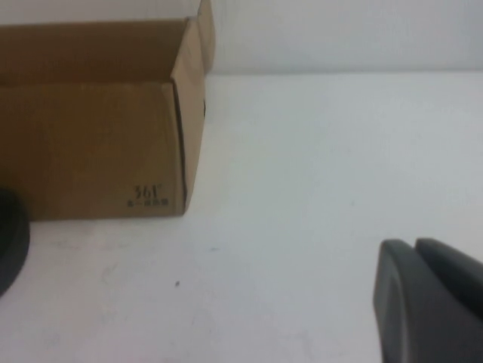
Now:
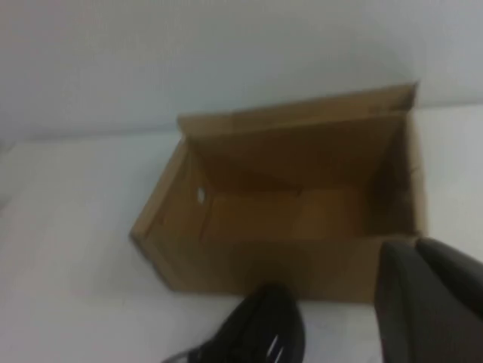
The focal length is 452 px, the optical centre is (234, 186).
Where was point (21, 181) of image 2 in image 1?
out of view
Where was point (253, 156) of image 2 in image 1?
[12, 69]
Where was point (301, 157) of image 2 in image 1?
[70, 76]
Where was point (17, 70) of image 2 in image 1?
out of view
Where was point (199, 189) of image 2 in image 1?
out of view
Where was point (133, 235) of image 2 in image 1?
out of view
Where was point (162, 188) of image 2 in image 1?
out of view
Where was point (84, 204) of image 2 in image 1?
out of view
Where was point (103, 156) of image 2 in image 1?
out of view
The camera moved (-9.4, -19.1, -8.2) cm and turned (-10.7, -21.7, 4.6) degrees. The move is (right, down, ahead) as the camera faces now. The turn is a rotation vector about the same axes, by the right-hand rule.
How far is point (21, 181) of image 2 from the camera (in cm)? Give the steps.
Same point in image 1: out of view, so can't triangulate
Estimated depth ≈ 99.1 cm
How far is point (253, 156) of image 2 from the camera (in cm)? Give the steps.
Same point in image 1: (12, 69)
Lens distortion: small
Without the rotation = (12, 69) rotated by (10.7, 21.7, -4.6) degrees = (181, 2)
Disparity in y = 2 − 156 = -154 px
Pixels from centre = 2 − 186 = -184 px
Depth = (focal length × move down − pixels from centre × move ahead) / disparity = (452 × (-19.1) − (-184) × (-8.2)) / (-154) = (-8633.2 − 1508.8) / (-154) = -10142 / (-154) = 65.9 cm
